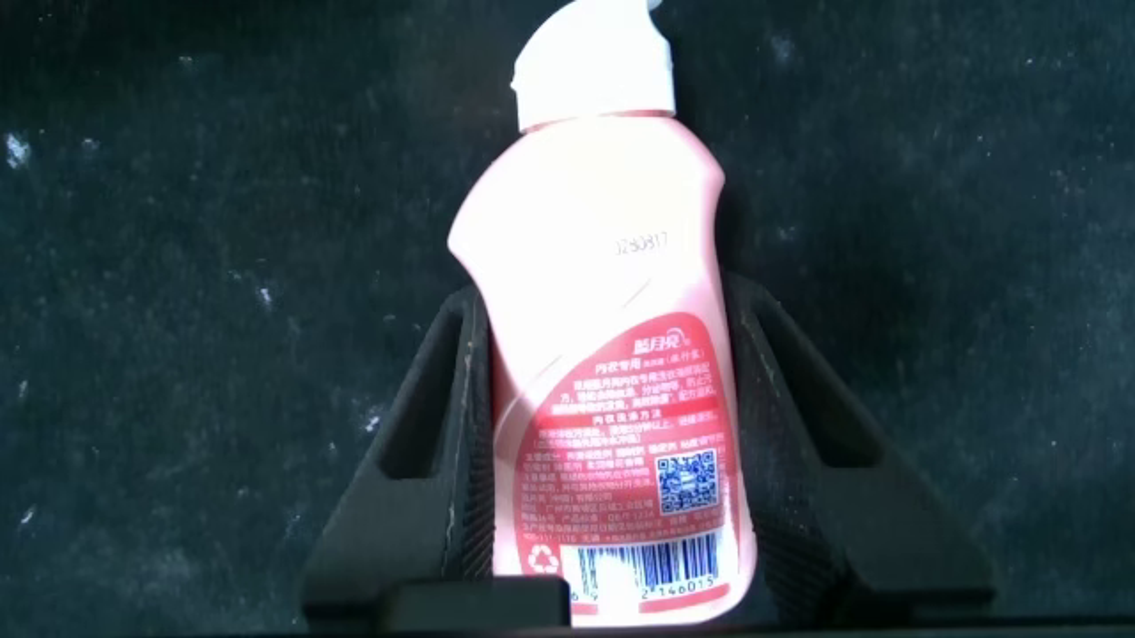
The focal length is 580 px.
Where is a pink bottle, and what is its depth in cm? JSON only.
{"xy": [580, 238], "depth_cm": 9.4}
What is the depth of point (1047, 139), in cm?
12.4
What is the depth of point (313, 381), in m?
0.126
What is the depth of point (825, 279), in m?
0.126
